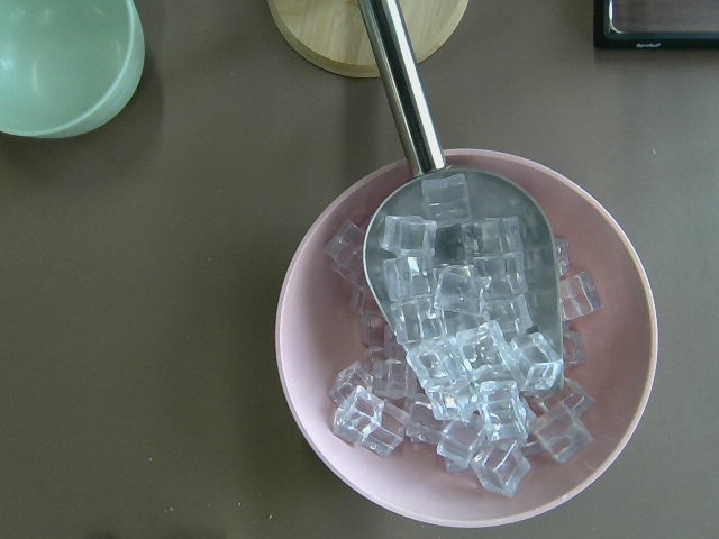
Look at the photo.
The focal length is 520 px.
### How much more distant than the point at (511, 219) is the point at (652, 236)? Measure in centimeters.
9.0 cm.

### Is the point at (306, 227) or is the point at (392, 440) the farther one from the camera?
The point at (306, 227) is the more distant one.

### Tell me the distance from the camera to the point at (418, 247). Measure in centimeters.
I'd say 28.5 cm.

### camera to the point at (702, 99) distance pls
Measure in centimeters.
Roughly 36.4 cm from the viewpoint.

### Find the depth of the point at (135, 225). Measure in centimeters.
38.8 cm, roughly.

### How long would a straight line from the point at (702, 99) to the point at (511, 219) be? Measure in centimeters.
My estimate is 20.8 cm.

### How far is the point at (135, 225) from the point at (306, 227)? Measure in centimeters.
Straight line: 12.9 cm.

